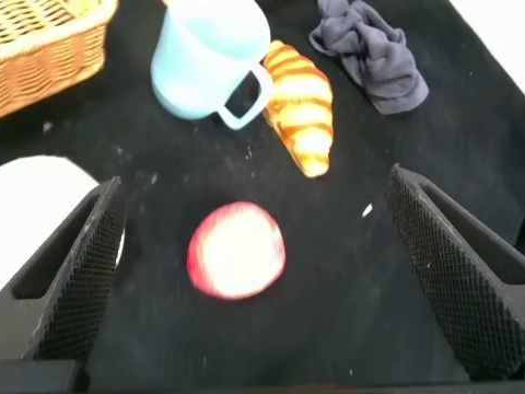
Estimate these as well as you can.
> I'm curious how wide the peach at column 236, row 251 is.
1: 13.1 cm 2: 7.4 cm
2
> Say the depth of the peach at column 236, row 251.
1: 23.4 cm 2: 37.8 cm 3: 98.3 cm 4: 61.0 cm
1
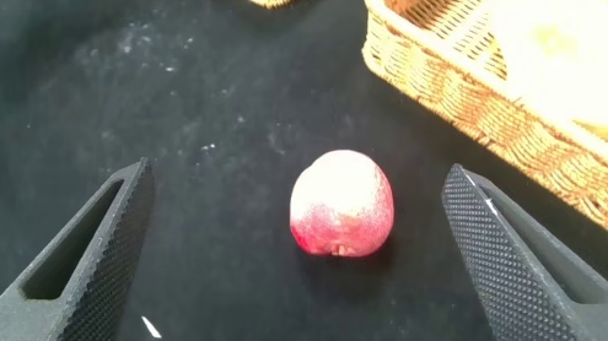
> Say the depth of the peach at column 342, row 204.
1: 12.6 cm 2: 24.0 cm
2
